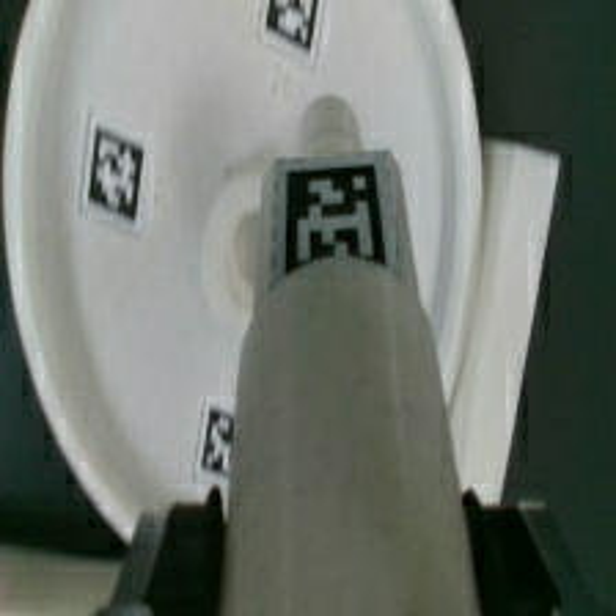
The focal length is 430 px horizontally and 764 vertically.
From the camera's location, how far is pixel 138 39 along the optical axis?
0.597 ft

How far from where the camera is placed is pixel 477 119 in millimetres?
193

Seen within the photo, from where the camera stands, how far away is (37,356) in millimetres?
185

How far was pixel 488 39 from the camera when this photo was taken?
203mm

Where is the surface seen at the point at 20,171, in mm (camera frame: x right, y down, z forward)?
(-116, -29, 173)

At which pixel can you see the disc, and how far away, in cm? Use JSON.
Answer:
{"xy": [138, 248], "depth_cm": 19.5}

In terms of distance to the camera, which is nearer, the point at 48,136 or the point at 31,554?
the point at 48,136

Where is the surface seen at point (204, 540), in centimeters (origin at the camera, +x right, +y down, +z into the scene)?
(-1.9, 2.4, 7.7)

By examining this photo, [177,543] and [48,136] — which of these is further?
[48,136]

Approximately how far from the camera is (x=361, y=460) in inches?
2.73

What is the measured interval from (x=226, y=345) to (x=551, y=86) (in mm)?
170

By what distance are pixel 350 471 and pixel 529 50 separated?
186mm

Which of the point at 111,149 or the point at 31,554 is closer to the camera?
the point at 111,149

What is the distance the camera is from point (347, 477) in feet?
0.225

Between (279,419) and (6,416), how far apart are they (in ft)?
0.617

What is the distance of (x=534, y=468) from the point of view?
242 mm

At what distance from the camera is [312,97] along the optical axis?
19.4 cm

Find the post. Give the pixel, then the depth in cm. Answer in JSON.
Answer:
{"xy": [336, 358], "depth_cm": 7.6}

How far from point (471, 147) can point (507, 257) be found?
32mm
